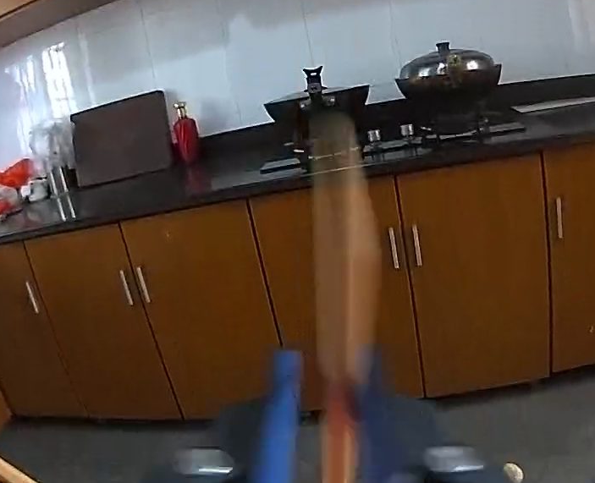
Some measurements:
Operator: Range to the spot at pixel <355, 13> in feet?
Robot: 5.5ft
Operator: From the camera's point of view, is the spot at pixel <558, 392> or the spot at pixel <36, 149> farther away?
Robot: The spot at pixel <36, 149>
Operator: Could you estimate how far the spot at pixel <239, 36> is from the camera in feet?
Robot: 5.8ft
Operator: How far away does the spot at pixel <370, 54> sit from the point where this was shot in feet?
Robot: 5.6ft
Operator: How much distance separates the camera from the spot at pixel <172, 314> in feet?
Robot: 4.8ft
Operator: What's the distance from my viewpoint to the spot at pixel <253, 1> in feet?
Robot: 5.6ft
